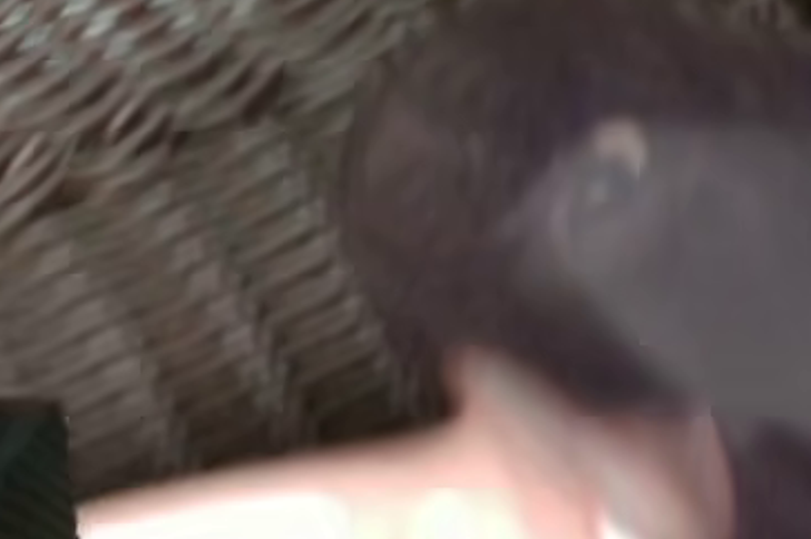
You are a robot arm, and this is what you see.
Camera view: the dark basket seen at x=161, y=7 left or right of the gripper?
left
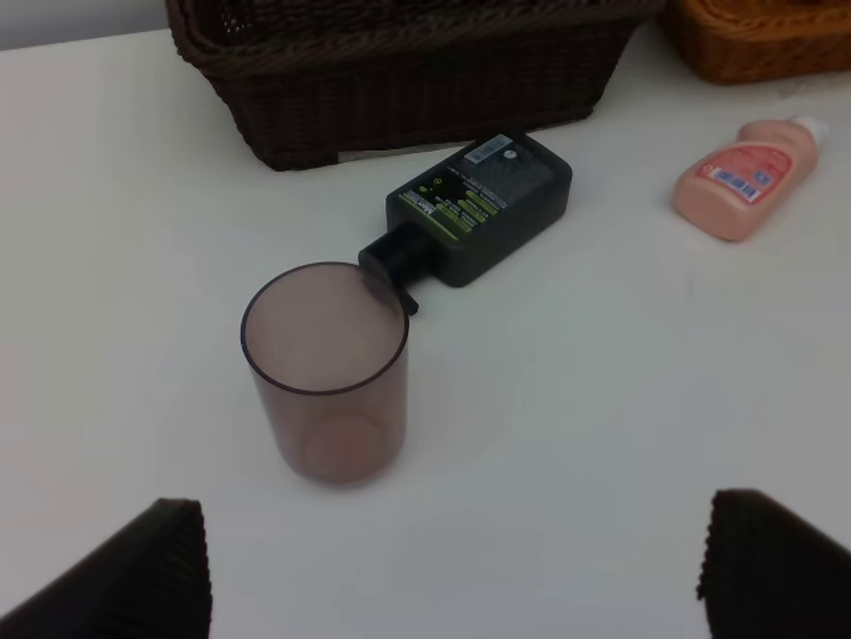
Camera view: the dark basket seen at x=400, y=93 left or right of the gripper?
left
